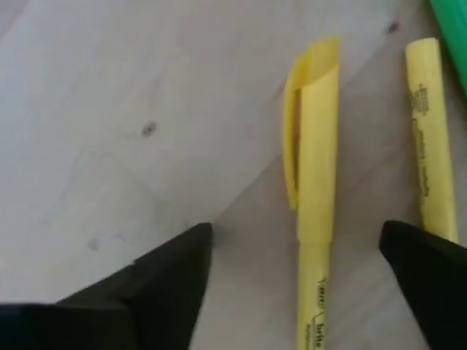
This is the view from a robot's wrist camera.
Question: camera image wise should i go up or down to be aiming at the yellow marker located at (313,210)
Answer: up

